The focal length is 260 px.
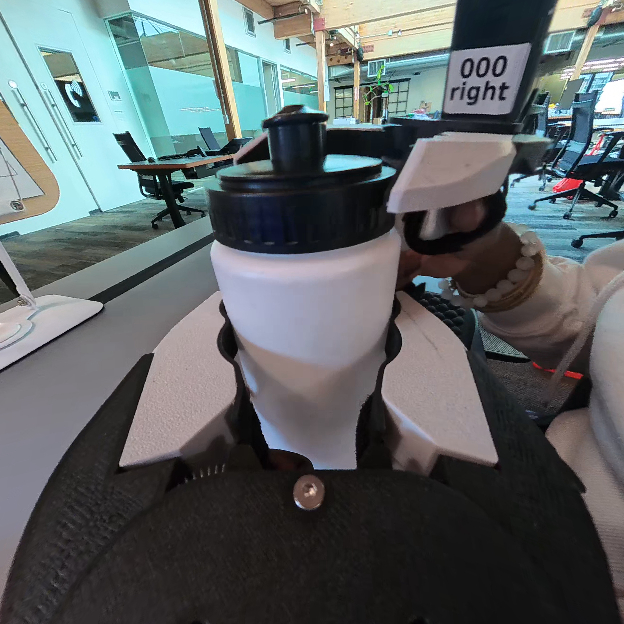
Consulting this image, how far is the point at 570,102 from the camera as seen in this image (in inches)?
151.65

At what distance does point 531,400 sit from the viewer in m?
1.02

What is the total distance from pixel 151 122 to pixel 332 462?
6.27 meters

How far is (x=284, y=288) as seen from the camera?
0.08m

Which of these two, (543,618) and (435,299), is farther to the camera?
(435,299)

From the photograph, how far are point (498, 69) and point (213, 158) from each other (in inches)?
105.14

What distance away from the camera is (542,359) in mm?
274

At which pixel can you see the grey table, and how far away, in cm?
[84, 364], 31.9 cm

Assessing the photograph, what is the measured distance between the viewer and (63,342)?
360 millimetres

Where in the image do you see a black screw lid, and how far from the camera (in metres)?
(300,216), 0.068 metres

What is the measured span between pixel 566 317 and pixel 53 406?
1.668ft

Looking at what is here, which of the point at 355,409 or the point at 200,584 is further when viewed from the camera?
the point at 355,409

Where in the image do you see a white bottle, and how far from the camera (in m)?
(304, 304), 0.078 m

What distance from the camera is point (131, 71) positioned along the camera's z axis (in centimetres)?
422.3

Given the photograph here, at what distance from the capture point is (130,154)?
2839 millimetres

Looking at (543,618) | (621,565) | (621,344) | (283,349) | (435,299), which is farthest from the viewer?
(435,299)

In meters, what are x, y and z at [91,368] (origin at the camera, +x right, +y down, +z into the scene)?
(-0.263, 0.067, 0.313)

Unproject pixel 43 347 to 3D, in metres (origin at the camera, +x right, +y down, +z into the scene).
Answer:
(-0.359, 0.048, 0.351)

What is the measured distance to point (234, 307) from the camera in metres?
0.09
